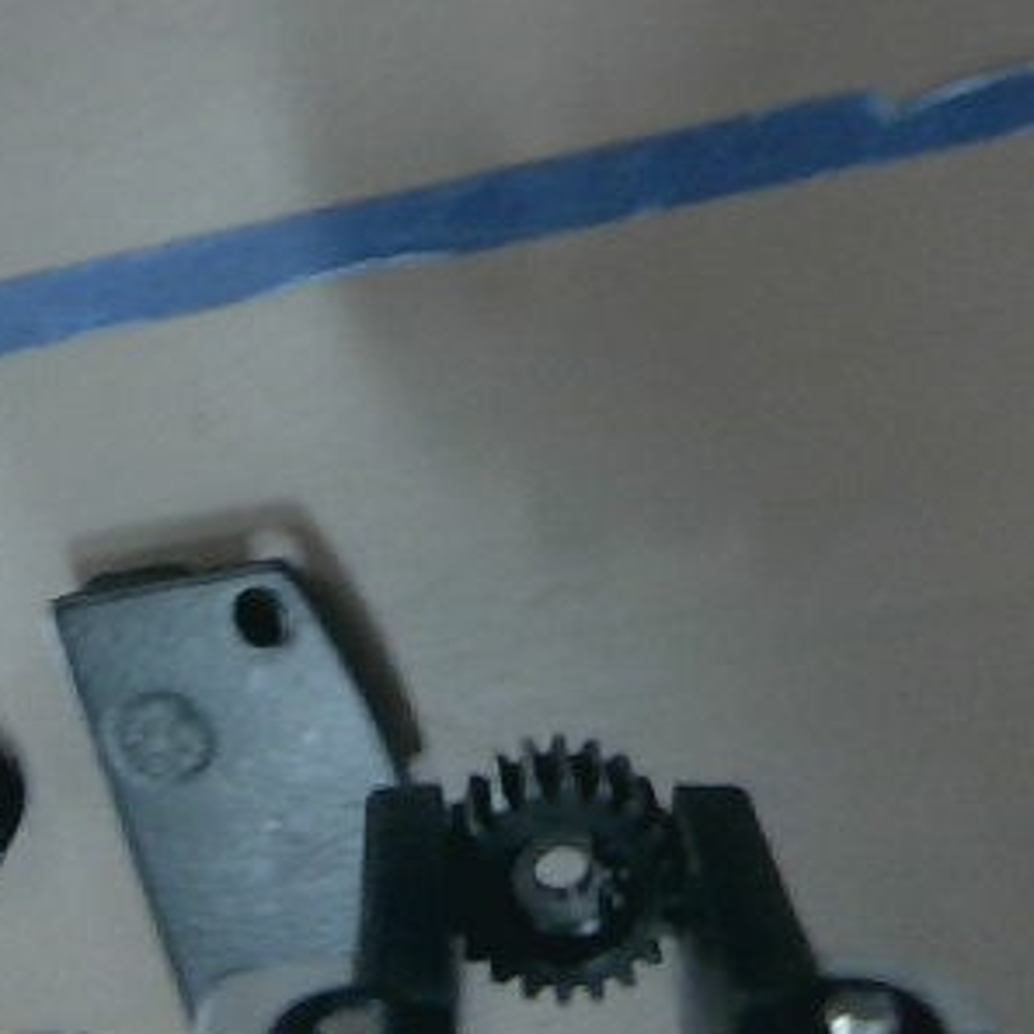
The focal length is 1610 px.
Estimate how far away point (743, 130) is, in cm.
20.1
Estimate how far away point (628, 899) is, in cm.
13.7
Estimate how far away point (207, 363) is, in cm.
21.5
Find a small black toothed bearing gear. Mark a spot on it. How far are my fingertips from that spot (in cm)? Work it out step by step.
Where the fingertips would meet: at (555, 888), depth ≈ 16.0 cm
Small black toothed bearing gear: at (565, 844), depth ≈ 14.5 cm
Ahead = object depth − fingertip depth = 14.5 − 16.0 = -1.5 cm
Right of the fingertips ≈ 0.0 cm
Down from the fingertips ≈ -0.9 cm
Straight-line distance = √(ahead² + right² + down²) = √((-1.5)² + 0.0² + (-0.9)²) = 1.7 cm
